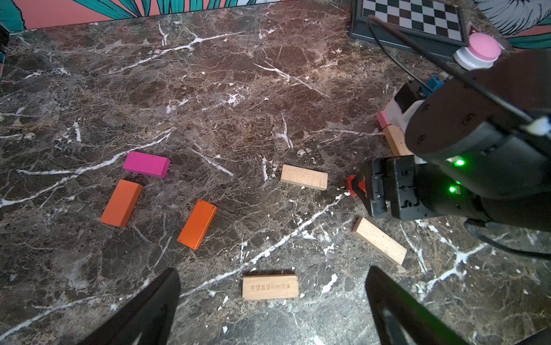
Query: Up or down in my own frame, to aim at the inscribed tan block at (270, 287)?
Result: Shift down.
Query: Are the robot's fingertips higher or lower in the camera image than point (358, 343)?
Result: In the camera image, the robot's fingertips appear higher than point (358, 343).
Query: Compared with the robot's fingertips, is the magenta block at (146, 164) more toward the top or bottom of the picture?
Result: The magenta block at (146, 164) is closer to the top edge than the robot's fingertips.
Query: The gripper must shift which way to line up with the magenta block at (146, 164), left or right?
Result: Looks like left.
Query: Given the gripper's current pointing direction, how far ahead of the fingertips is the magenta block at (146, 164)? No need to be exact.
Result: The magenta block at (146, 164): 0.21 m.
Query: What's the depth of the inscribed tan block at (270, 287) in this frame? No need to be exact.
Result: The camera is 0.26 m from the inscribed tan block at (270, 287).
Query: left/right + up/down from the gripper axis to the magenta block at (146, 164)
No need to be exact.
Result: In the gripper's frame, pointing the fingers straight at the magenta block at (146, 164) calls for a shift of 0.19 m left and 0.04 m down.
